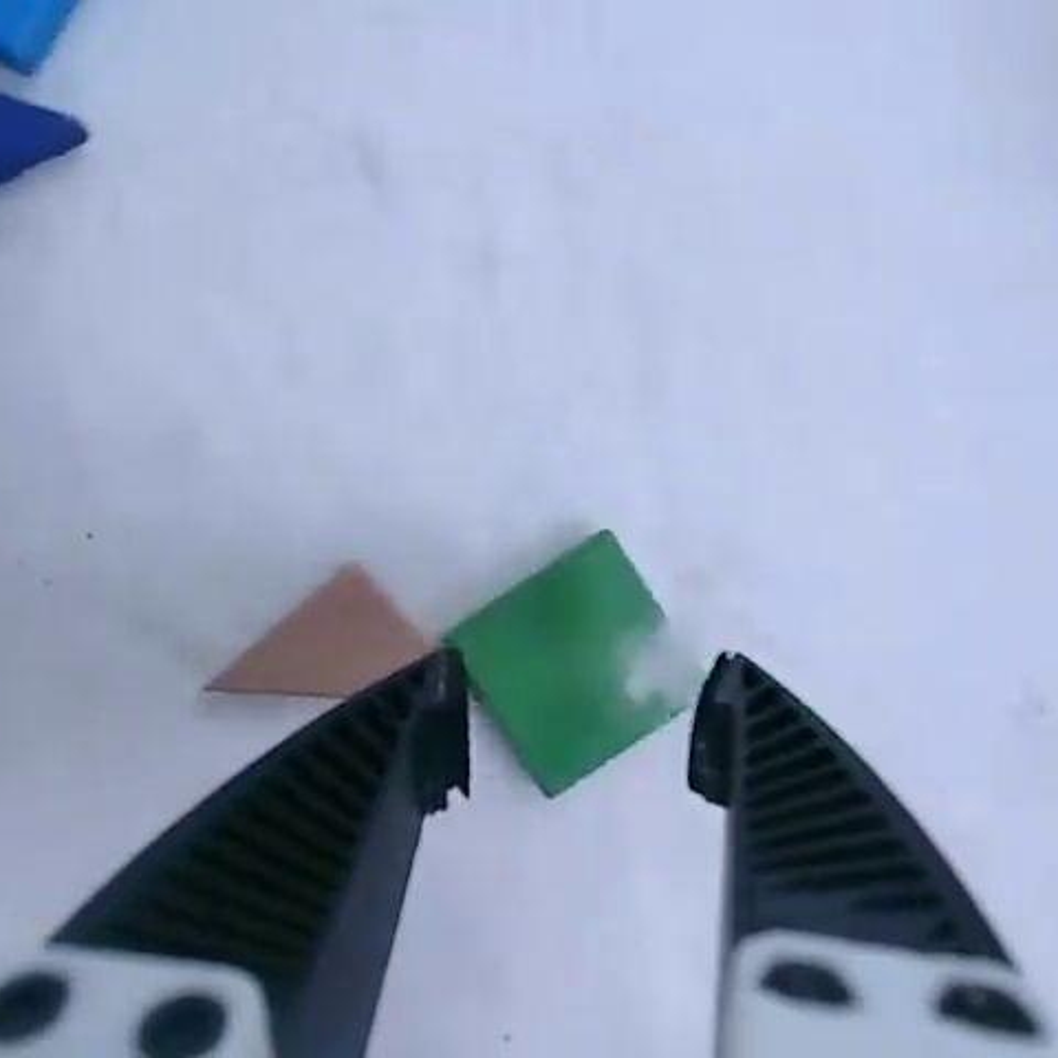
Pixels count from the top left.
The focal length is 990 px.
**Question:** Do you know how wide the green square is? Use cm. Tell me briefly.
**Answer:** Measured across, the green square comes to 3.6 cm.

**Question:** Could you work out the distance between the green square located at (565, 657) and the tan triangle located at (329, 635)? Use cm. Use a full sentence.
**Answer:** The real-world distance between the green square and the tan triangle is approximately 4.2 cm.

